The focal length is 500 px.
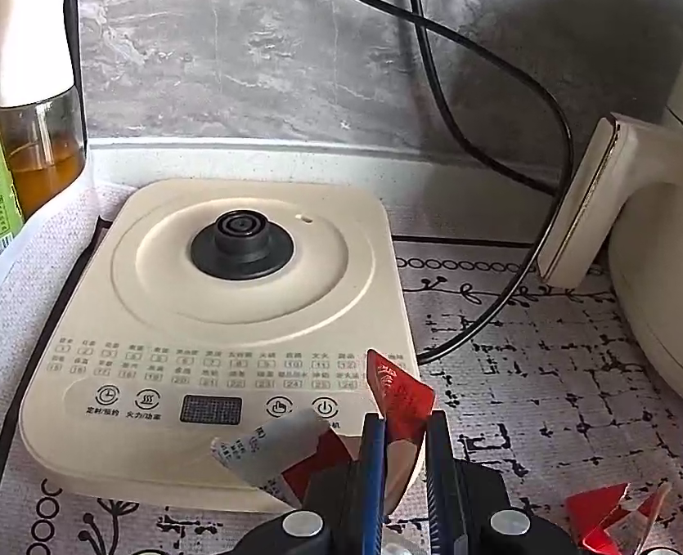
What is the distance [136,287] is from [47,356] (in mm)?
60

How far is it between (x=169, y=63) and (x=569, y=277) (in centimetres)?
29.1

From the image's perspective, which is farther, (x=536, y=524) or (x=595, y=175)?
(x=595, y=175)

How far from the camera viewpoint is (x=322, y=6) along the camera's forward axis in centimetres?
28.6

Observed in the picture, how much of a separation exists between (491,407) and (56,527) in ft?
0.685

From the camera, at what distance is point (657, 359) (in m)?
0.247

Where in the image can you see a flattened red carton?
(393,424)

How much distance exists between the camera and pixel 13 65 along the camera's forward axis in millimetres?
218

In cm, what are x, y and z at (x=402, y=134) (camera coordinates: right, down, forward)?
(4.1, -10.0, 34.1)

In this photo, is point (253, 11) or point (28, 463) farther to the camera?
point (253, 11)

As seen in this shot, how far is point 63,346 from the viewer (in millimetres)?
203

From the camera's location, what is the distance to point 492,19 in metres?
0.292

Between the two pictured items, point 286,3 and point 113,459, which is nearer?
point 113,459

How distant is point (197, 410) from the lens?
0.616ft

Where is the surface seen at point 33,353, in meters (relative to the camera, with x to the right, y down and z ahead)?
(-0.165, 0.038, 0.230)

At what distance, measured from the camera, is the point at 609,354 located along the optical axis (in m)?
0.270

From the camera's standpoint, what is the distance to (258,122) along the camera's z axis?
1.086ft

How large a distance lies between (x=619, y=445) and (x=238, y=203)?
0.868 ft
